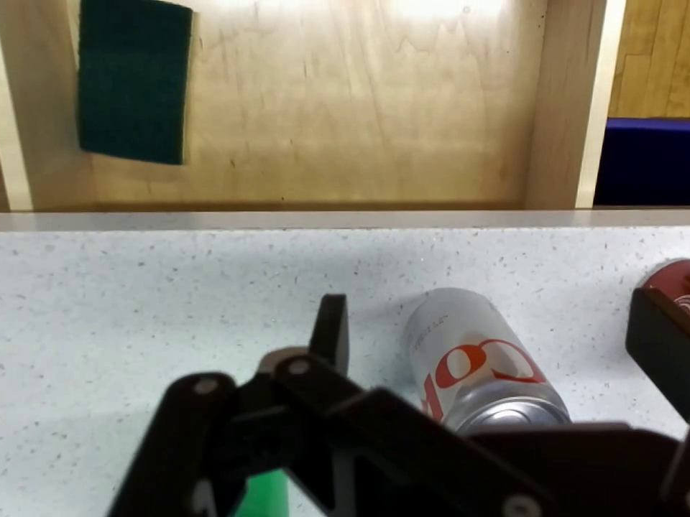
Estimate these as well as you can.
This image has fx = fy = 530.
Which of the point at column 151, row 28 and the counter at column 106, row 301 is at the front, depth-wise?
The counter at column 106, row 301
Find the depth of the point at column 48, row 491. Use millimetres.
324 mm
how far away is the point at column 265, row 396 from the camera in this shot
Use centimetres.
11.6 cm
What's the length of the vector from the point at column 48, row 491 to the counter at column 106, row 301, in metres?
0.130 m
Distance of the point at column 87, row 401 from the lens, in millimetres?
305 mm
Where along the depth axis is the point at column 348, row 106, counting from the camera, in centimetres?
40.9 cm
